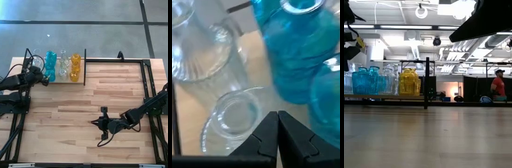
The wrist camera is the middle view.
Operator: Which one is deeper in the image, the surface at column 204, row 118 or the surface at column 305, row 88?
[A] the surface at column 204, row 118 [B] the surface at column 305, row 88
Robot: [A] the surface at column 204, row 118
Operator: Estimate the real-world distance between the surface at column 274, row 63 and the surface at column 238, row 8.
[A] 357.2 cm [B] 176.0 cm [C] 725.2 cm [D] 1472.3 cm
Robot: [B] 176.0 cm
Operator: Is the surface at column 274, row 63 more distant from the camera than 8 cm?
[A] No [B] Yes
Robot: [B] Yes
